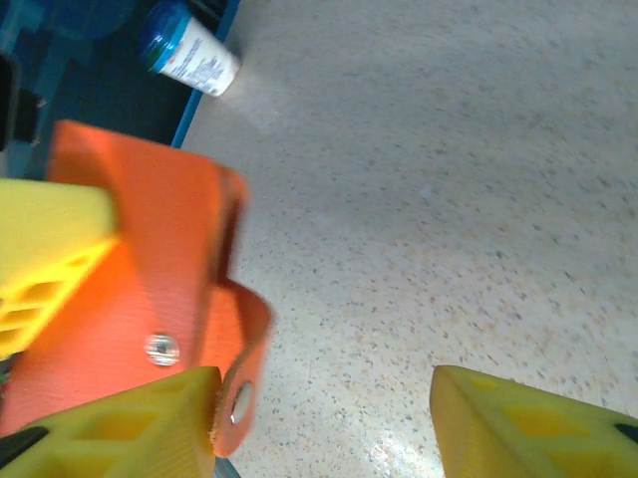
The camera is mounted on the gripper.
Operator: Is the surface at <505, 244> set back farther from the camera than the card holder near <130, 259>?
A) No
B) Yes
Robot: B) Yes
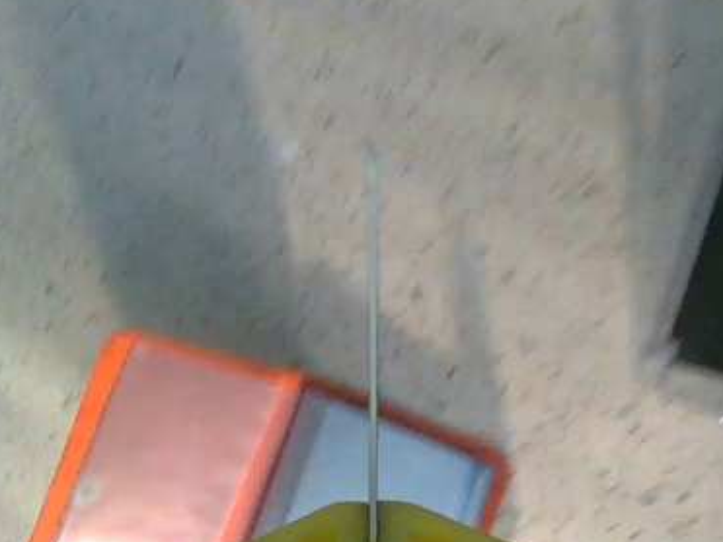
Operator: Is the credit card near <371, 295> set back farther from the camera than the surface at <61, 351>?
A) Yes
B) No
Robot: B) No
